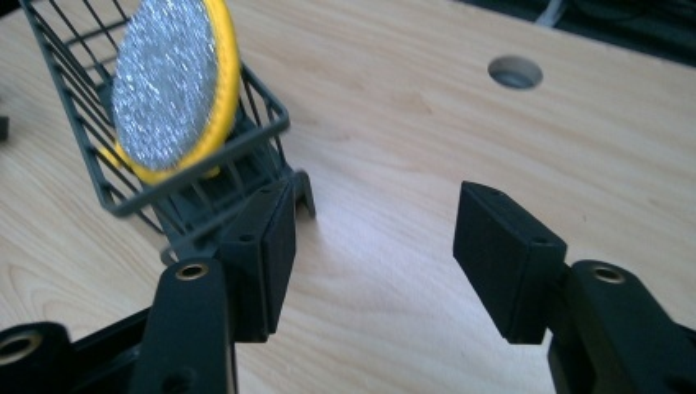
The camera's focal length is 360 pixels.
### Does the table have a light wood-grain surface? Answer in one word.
Yes

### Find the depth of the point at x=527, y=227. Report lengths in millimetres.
79 millimetres

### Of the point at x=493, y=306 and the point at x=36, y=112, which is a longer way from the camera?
the point at x=36, y=112

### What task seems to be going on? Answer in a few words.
Moving a scrubber into or out of a rack

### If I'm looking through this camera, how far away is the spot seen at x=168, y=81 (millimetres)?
193 millimetres

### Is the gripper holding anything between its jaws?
No, there is nothing between the jaws.

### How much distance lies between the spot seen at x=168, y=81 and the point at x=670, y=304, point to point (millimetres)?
325 millimetres

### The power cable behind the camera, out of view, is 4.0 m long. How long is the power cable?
The power cable is 4.0 m long.

